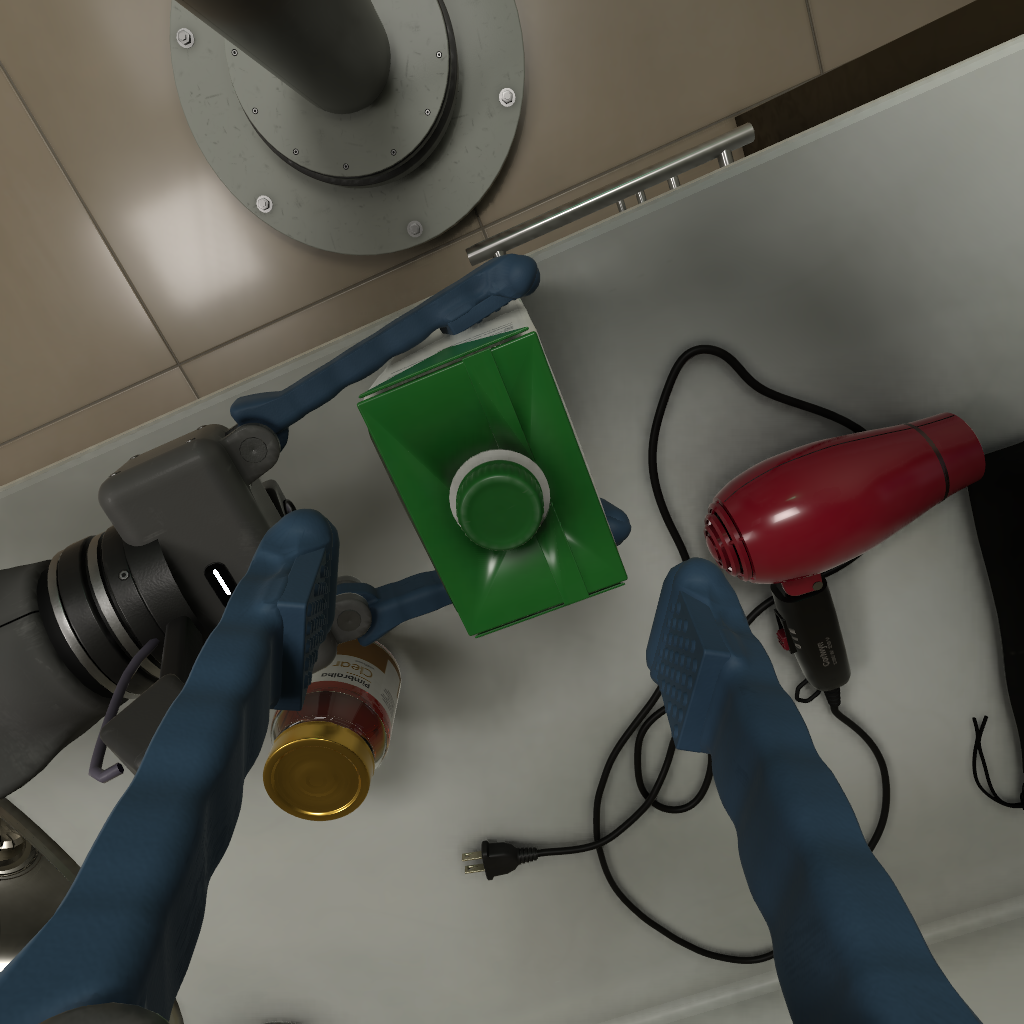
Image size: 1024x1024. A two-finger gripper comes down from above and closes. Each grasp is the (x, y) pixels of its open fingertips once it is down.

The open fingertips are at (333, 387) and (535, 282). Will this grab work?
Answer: No

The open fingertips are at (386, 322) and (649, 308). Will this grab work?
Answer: No

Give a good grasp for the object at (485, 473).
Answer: [[385, 523], [612, 436]]

